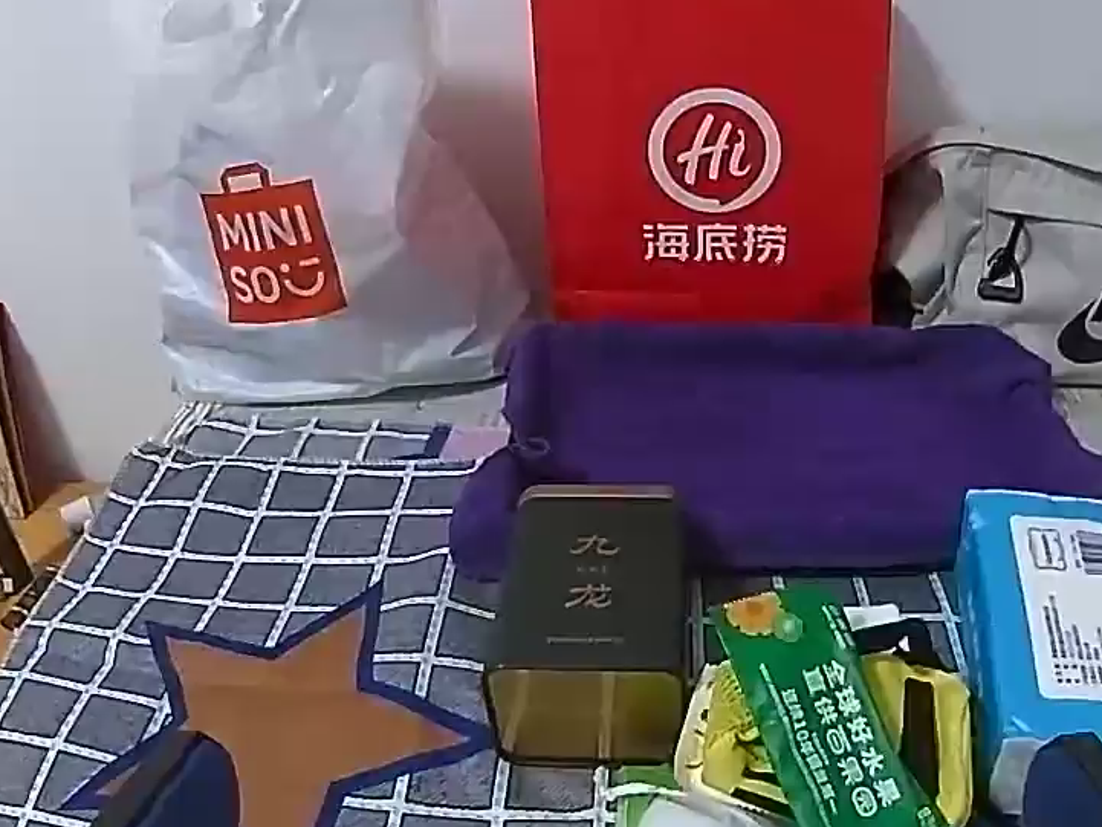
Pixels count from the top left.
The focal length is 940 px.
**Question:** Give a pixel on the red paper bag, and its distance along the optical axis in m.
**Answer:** (x=711, y=145), 0.582 m

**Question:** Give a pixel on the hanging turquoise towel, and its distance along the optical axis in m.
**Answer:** No hanging turquoise towel in view

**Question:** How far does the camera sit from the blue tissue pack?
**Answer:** 0.367 m

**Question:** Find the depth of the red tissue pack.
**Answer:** Not in view

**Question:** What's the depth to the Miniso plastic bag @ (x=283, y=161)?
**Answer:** 0.498 m

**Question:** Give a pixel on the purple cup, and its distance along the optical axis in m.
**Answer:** No purple cup in this image

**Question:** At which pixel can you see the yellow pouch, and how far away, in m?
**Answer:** (x=933, y=711), 0.345 m

